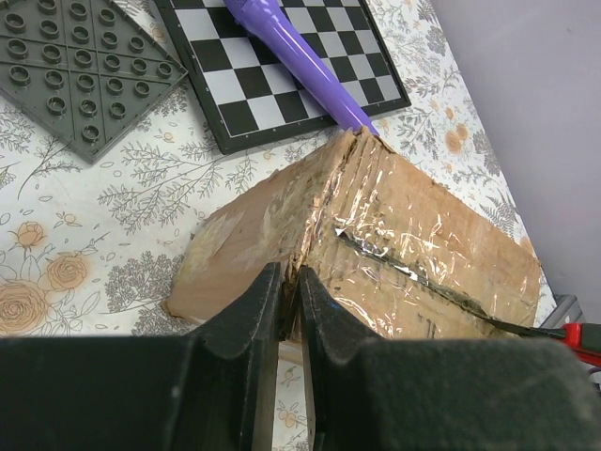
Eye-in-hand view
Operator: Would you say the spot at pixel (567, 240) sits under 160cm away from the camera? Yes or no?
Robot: Yes.
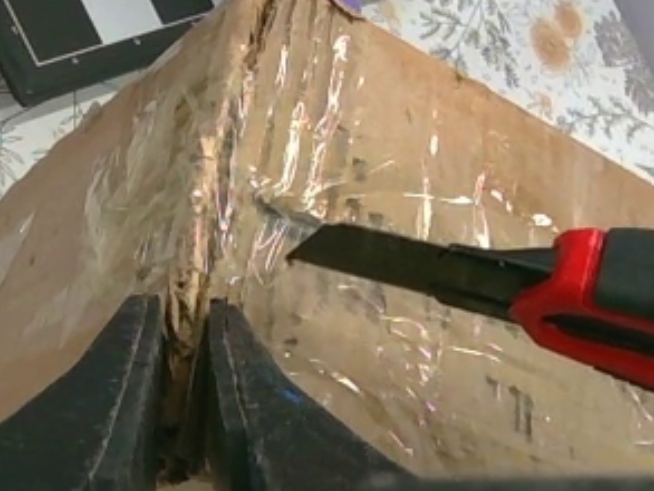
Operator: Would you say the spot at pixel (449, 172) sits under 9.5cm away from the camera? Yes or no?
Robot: No.
